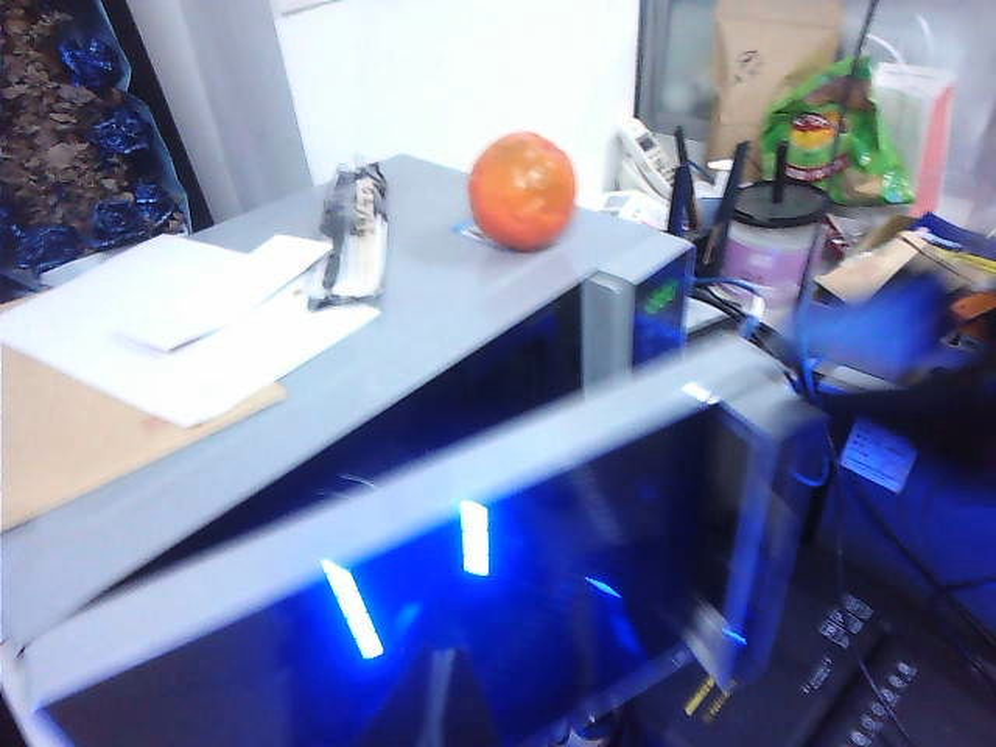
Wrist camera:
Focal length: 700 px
1. In order to align with the orange near (525,192), should the arm translate left or right? Use a full sentence.
With the gripper as reference, the orange near (525,192) sits to the right.
2. Tell me the distance from the viewpoint to the orange near (525,192). Give it in inches. No need to be exact. Use a full sentence.
From where the picture was taken, the orange near (525,192) is about 18 inches away.
